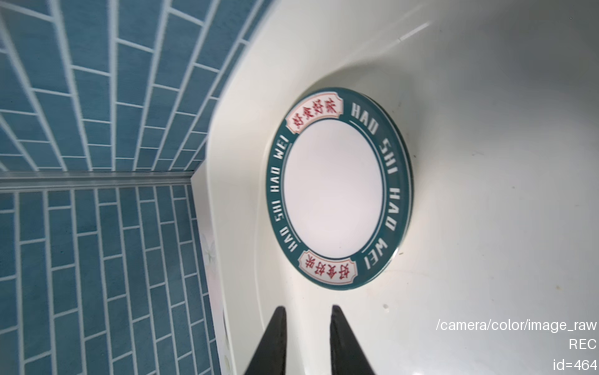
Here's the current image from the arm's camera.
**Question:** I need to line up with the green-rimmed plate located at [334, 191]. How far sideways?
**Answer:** 0.033 m right

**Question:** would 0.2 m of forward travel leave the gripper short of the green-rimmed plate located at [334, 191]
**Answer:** No

